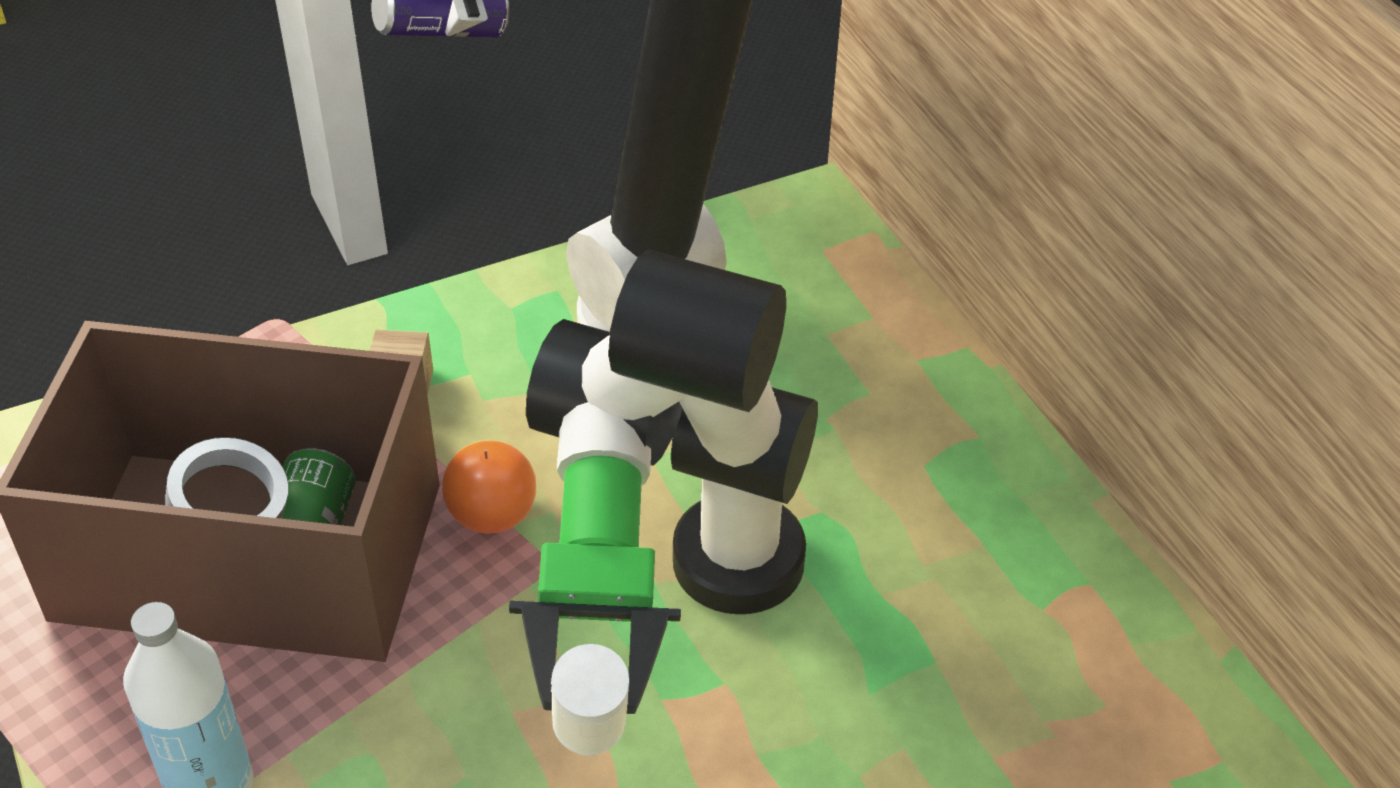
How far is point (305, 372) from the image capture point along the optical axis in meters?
1.535

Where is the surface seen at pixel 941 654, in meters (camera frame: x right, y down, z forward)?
(0.208, 0.224, 1.514)

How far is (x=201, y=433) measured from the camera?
1.614 metres

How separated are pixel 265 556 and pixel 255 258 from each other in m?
1.879

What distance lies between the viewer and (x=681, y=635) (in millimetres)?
1523

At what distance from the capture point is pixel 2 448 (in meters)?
1.659

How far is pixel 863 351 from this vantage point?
5.798 feet

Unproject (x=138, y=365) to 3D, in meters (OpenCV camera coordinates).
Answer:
(-0.496, -0.025, 1.557)

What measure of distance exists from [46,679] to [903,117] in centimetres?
96.8

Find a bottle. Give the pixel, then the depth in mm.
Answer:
(589, 699), 1162 mm

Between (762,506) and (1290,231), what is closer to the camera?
(1290,231)

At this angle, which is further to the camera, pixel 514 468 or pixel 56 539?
pixel 514 468

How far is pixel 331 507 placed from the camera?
154.5cm

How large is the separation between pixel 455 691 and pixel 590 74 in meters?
2.300

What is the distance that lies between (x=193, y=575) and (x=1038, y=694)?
71.0 cm

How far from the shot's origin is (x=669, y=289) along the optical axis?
3.868 ft

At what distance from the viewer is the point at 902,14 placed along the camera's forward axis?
5.655 feet

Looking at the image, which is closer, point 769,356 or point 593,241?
point 769,356
